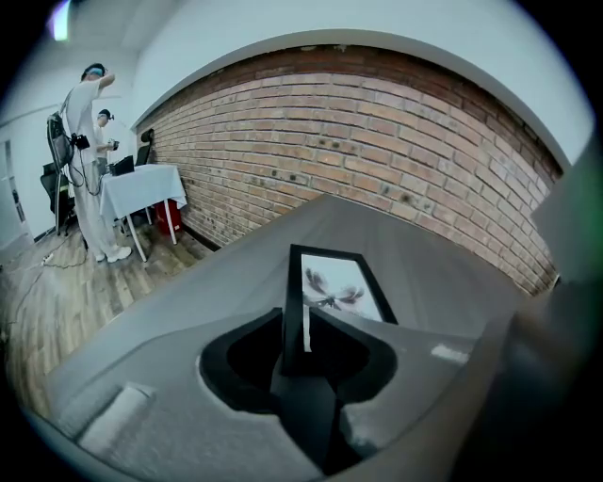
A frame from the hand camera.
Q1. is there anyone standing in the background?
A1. Yes, there are people standing at the left.

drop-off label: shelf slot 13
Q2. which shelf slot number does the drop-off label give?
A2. slot 13

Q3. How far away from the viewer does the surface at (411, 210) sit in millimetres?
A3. 506

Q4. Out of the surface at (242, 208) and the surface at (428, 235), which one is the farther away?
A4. surface at (242, 208)

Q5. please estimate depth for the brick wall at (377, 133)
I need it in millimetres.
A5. 442

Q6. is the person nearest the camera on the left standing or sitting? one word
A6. Standing

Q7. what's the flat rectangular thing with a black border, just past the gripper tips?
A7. a framed picture

